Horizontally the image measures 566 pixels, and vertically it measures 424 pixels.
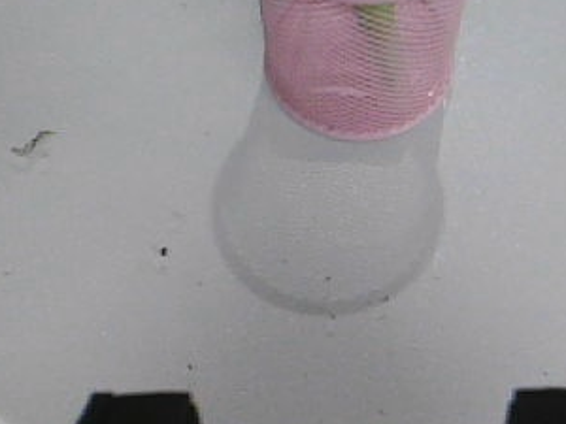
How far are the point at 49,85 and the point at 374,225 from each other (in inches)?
5.99

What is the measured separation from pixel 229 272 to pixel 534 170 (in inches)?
5.15

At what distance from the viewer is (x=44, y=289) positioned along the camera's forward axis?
36.3 centimetres

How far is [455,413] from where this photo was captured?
33.4 cm

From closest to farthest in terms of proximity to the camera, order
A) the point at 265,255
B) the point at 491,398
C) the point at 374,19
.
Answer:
the point at 374,19 → the point at 491,398 → the point at 265,255

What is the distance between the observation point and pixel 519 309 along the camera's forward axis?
35.0 centimetres

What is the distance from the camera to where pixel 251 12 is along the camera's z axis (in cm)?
41.5

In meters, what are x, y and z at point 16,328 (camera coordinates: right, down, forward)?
(-0.100, 0.044, 0.357)

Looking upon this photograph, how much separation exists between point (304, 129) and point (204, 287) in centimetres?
8.0

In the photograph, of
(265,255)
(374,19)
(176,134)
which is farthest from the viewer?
(176,134)

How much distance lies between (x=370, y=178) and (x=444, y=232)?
1.48 inches

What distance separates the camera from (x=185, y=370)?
1.136ft

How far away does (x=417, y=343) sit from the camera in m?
0.346

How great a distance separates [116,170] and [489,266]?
15.6 cm

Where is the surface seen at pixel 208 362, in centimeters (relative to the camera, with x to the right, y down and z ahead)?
(-2.8, 5.6, 34.7)

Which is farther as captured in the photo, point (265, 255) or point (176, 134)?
point (176, 134)

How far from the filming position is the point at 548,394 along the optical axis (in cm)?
11.2

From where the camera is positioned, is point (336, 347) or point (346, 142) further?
point (346, 142)

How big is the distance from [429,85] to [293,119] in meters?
0.059

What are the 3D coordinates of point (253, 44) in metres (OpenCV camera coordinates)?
(-0.013, -0.074, 0.408)

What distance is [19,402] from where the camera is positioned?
345 mm

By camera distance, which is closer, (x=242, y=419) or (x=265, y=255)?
(x=242, y=419)

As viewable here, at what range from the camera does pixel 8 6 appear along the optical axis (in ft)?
1.385
